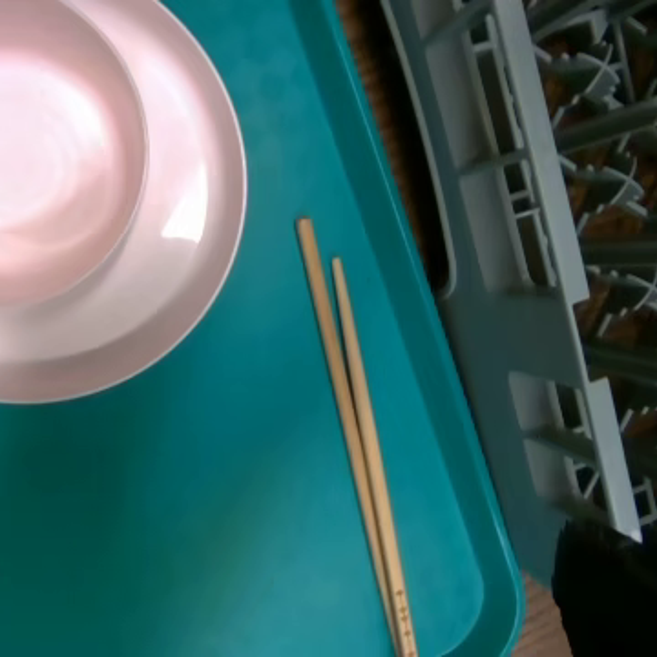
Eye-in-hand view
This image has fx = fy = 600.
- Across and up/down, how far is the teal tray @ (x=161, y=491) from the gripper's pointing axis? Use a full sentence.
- To center the teal tray @ (x=161, y=491) on the tool axis, the gripper moves 5.5 cm to the left and 12.4 cm down.
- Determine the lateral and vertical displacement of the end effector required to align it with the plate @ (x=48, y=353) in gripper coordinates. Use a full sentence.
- Aligning the claw with the plate @ (x=48, y=353) in the gripper's own frame takes 10.2 cm to the left and 5.4 cm down.
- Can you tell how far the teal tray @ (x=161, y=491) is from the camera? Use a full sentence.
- From the viewpoint of this photo, the teal tray @ (x=161, y=491) is 28.7 cm away.
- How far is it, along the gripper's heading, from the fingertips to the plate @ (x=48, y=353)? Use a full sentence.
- The approach-axis offset between the TCP and the plate @ (x=48, y=353) is 16.3 cm.
